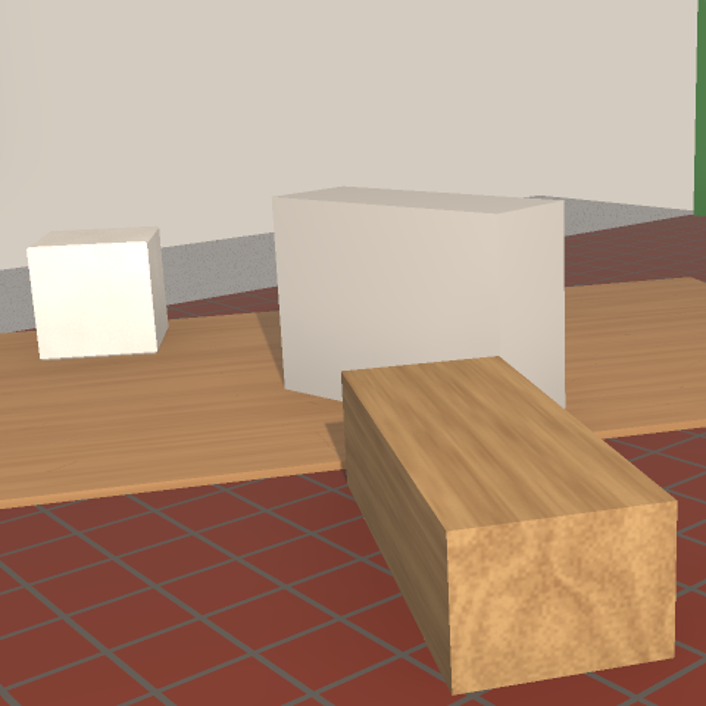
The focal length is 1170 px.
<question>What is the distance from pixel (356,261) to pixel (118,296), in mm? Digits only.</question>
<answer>151</answer>
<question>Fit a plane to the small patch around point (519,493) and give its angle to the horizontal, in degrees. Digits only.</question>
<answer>0</answer>
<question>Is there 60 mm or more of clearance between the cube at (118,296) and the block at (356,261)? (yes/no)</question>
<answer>yes</answer>
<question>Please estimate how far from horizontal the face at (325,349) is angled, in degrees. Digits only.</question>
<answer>90</answer>
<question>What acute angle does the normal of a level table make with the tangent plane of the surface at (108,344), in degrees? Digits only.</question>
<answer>0</answer>
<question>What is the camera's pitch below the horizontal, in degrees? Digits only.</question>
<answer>14</answer>
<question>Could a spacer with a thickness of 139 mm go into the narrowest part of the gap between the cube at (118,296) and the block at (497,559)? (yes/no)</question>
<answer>yes</answer>
